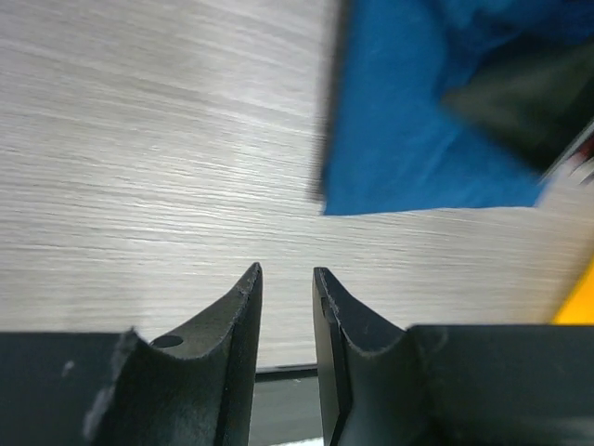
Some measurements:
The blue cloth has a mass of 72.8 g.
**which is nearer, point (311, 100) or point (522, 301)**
point (311, 100)

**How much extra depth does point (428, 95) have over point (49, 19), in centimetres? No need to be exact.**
7 cm

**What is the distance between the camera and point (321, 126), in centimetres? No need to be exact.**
25 cm

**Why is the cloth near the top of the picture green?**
It's blue, not green.

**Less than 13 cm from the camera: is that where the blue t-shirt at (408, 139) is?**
no

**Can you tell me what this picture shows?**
A black two-fingered gripper is held above a pale wood-grain surface with a piece of blue fabric on it, and a blurry dark object is at the right.

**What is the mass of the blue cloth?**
The blue cloth has a mass of 72.8 g.

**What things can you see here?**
I can see black gripper fingers, a blue cloth, a wood-grain surface, a blurred dark object and a bit of something yellow-orange.

